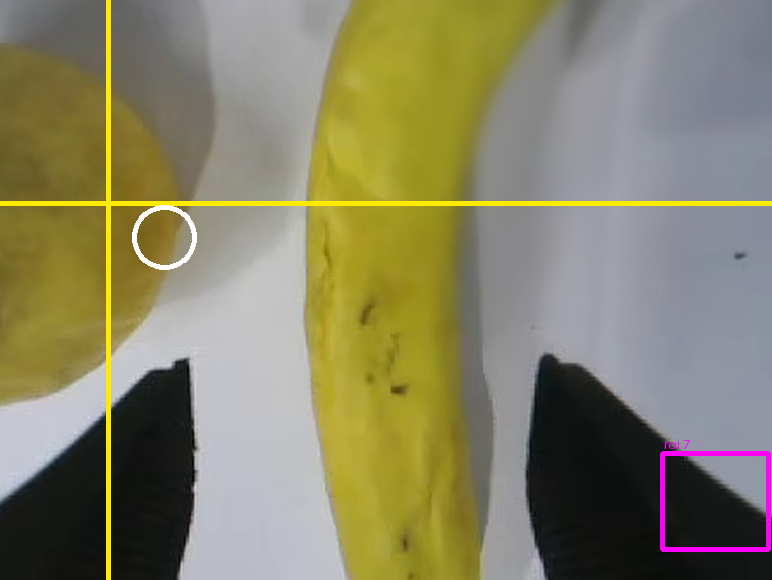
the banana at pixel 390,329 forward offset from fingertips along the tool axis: 4 cm.
